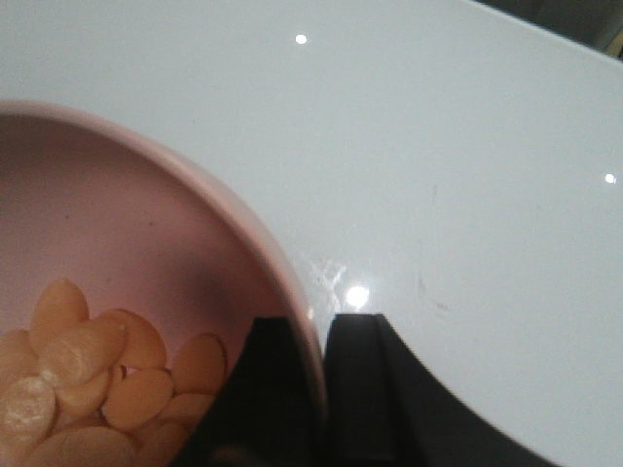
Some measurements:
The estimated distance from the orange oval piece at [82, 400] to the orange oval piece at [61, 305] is 3.1 cm.
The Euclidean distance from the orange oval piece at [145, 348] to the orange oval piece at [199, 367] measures 1.9 cm.
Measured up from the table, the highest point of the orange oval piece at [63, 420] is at 14.7 cm.
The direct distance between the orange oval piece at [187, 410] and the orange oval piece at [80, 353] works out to 3.8 cm.
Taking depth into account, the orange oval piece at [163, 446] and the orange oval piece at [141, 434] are 0.8 cm apart.
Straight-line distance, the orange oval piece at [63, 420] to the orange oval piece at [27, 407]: 1.2 cm.
